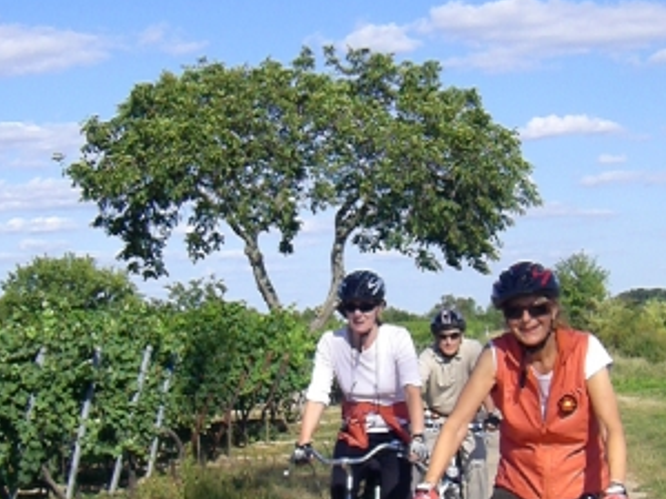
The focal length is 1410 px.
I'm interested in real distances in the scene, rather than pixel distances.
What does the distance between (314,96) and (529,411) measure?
1488 inches

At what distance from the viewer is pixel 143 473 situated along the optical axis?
1906 cm

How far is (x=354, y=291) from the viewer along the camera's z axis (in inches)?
286

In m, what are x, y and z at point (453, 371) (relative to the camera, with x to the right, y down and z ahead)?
(0.86, 0.87, 9.96)

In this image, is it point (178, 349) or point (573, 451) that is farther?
point (178, 349)

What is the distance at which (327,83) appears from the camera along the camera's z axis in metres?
43.4

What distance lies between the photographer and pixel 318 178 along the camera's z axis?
42458 mm

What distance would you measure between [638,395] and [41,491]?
26598 mm

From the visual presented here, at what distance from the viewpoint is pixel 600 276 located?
59.4 m

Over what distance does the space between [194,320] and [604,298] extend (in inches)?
1713

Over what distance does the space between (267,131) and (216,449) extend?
70.9ft

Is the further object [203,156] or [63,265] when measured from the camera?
[63,265]

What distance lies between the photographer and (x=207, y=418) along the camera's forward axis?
64.9ft

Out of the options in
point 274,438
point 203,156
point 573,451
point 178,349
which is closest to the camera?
point 573,451

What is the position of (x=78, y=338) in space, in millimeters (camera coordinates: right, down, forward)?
(-2514, 882, 14015)

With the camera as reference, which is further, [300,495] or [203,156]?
[203,156]

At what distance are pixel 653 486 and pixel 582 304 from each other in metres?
40.1

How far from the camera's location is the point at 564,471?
5136mm

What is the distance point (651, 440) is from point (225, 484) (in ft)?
37.5

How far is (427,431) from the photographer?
10.7m

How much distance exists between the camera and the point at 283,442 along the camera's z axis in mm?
24864

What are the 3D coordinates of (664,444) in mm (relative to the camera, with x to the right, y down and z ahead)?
(5361, 3150, 22435)

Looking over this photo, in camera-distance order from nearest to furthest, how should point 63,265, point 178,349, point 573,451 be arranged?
point 573,451 → point 178,349 → point 63,265
